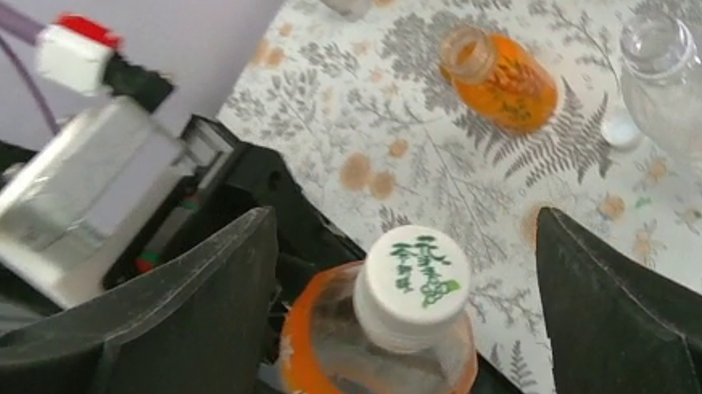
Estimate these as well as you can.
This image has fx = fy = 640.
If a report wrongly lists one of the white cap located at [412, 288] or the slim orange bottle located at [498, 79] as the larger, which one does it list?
The white cap.

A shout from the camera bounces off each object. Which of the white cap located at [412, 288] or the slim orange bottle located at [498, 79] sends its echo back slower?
The slim orange bottle.

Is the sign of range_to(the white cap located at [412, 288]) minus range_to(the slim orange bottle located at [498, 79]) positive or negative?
Negative.

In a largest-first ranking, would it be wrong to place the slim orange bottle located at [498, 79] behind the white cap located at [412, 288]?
Yes.

